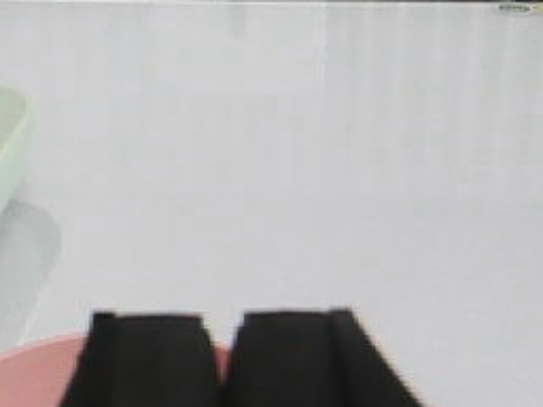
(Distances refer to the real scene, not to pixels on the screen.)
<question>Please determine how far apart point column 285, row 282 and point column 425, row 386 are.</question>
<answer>approximately 9.4 cm</answer>
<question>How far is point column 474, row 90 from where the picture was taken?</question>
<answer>approximately 72.6 cm</answer>
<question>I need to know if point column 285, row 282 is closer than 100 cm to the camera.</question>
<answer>yes</answer>
